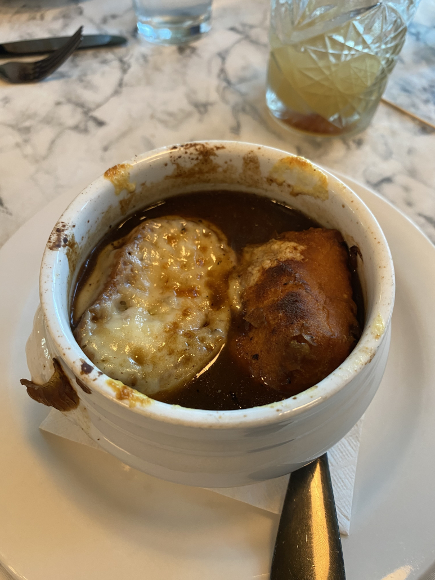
(1) Does the bowl rim measure less than 20 centimeters from side to side?
[A] No
[B] Yes
Solution: [B] Yes
(2) gripper aperture needed for the brown broth?
[A] 11.6 centimeters
[B] 5.4 centimeters
Solution: [A] 11.6 centimeters
(3) between the white paper napkin and the bowl rim which is further from camera
[A] the white paper napkin
[B] the bowl rim
Solution: [A] the white paper napkin
(4) Confirm or deny: the french onion soup is wider than 5 centimeters.
[A] Yes
[B] No
Solution: [A] Yes
